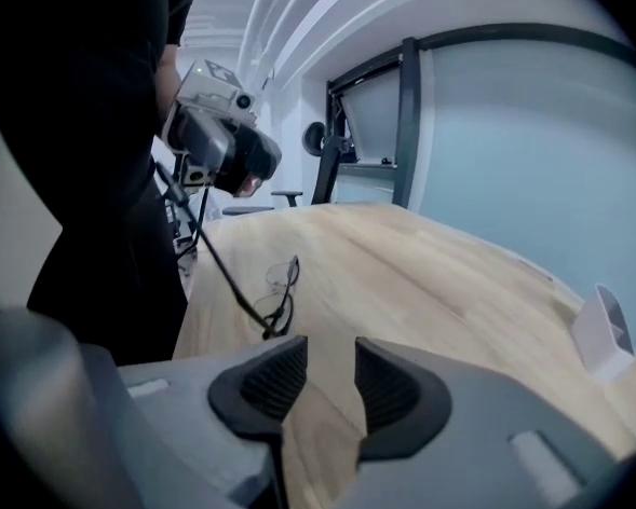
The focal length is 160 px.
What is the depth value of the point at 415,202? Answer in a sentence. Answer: The point at 415,202 sits 96.0 cm from the camera.
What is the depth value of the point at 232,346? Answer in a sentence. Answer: The point at 232,346 sits 13.9 cm from the camera.
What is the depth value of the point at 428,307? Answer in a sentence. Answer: The point at 428,307 sits 17.6 cm from the camera.
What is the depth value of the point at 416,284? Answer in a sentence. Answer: The point at 416,284 sits 21.8 cm from the camera.
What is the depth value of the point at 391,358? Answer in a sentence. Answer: The point at 391,358 sits 7.7 cm from the camera.
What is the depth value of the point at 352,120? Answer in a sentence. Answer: The point at 352,120 sits 141.1 cm from the camera.
